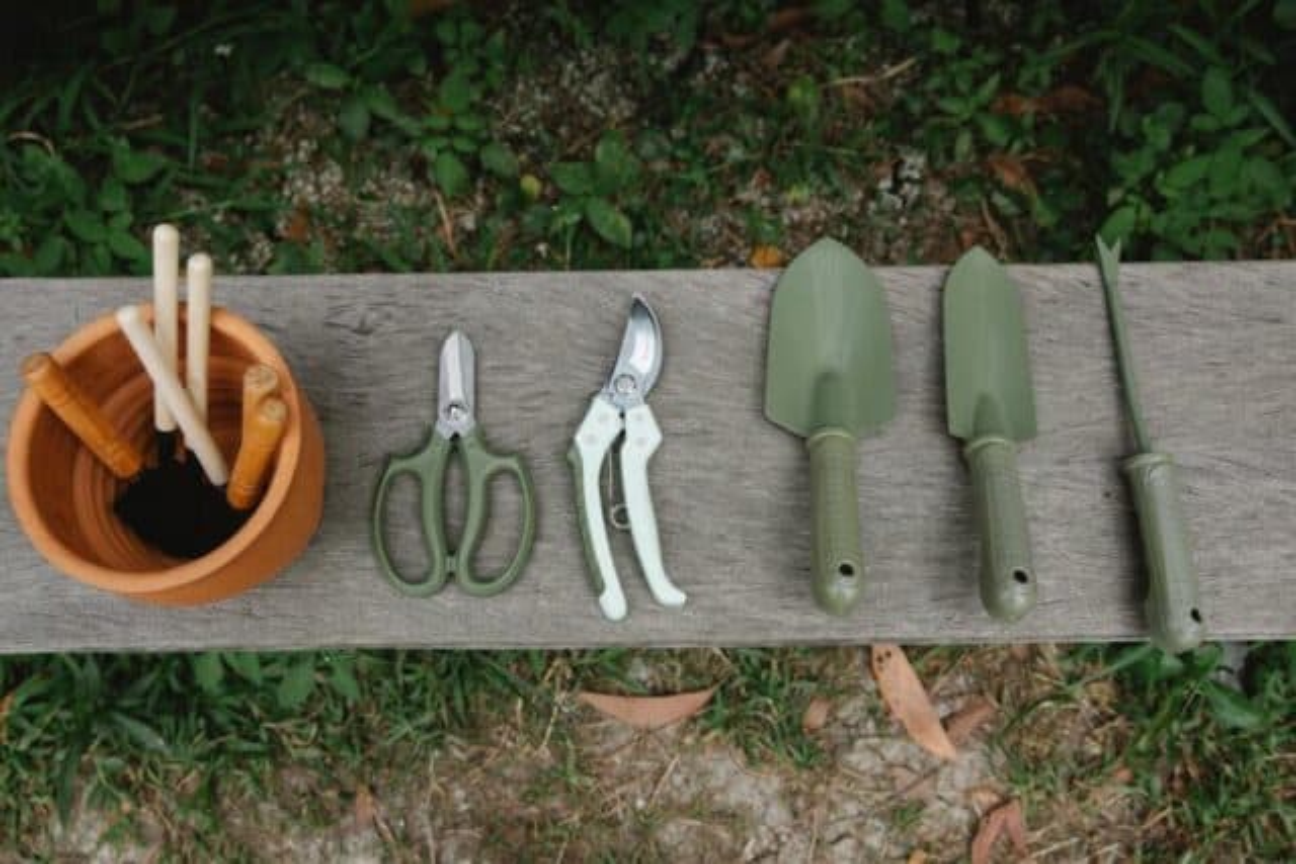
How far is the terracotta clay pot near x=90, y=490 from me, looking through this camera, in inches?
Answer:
37.7 in
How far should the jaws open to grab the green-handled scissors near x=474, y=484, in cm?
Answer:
9.5 cm
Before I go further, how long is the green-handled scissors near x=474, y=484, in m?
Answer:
0.158 m
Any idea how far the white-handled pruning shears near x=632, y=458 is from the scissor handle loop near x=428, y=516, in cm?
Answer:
13.1 cm
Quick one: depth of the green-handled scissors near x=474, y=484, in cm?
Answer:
105.3 cm
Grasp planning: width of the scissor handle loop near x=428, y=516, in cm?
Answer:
4.1 cm
